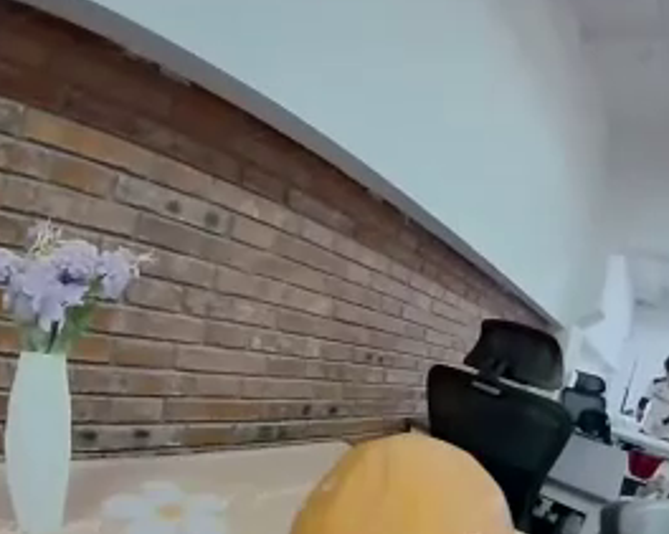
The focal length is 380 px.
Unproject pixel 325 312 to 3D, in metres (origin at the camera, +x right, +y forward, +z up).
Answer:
(-0.026, 1.076, -0.126)

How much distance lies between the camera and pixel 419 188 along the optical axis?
109.0 cm

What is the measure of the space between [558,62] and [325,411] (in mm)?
2048

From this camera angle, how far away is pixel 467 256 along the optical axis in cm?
146.0

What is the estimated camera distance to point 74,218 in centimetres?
65.4

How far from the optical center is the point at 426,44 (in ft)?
3.437

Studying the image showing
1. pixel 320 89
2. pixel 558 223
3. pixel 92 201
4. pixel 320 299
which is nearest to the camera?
pixel 92 201

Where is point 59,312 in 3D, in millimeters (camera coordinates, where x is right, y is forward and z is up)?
(-276, 356, -32)

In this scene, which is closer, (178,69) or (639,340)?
(178,69)

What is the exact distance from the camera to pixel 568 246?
7.217ft

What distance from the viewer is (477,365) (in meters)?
1.162

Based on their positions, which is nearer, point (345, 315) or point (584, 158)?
point (345, 315)

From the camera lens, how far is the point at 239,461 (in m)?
0.682

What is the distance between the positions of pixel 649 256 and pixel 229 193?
2.851 meters

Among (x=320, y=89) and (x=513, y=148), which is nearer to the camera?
(x=320, y=89)

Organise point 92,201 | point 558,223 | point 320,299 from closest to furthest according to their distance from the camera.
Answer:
point 92,201
point 320,299
point 558,223

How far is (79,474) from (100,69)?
681 millimetres

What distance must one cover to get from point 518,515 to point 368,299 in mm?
878

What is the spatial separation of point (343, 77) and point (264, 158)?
0.820ft

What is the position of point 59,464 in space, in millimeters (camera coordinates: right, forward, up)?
(-330, 368, -205)

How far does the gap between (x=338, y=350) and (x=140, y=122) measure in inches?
29.87

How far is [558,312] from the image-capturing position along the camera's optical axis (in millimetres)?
2260

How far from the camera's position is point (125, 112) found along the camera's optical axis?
2.293 feet
